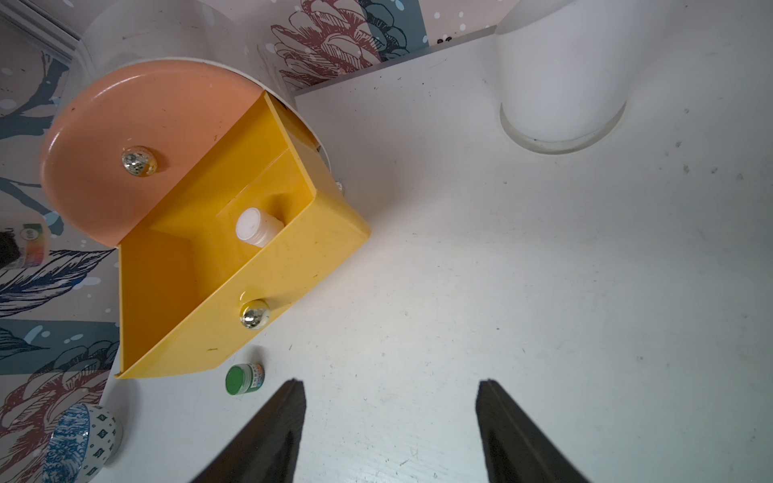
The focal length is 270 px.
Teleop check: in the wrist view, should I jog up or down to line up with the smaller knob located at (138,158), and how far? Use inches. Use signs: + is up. +1.7
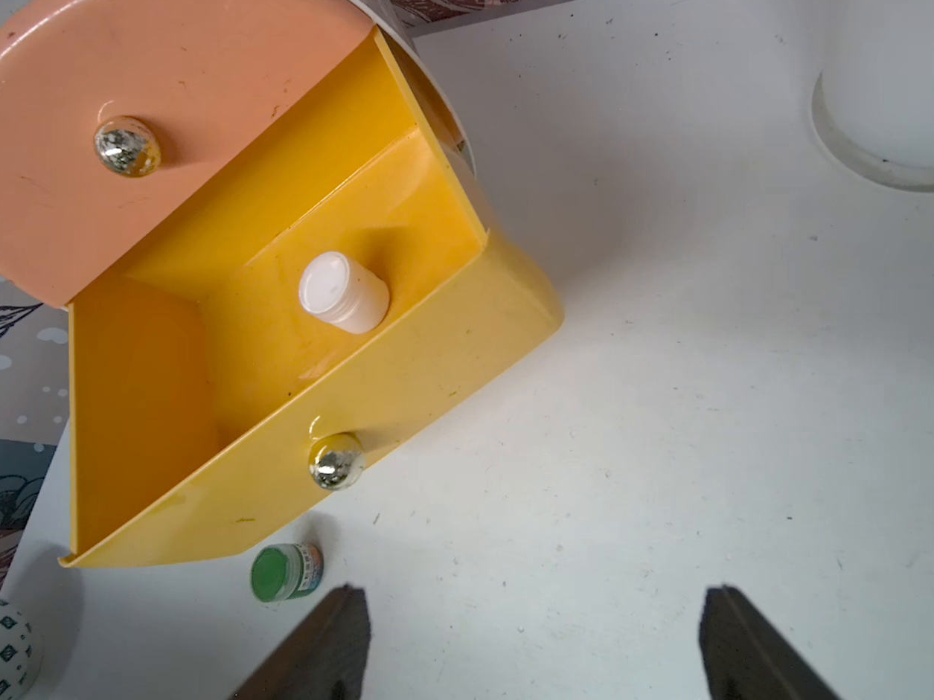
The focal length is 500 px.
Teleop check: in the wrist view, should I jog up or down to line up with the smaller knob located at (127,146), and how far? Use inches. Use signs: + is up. +2.3
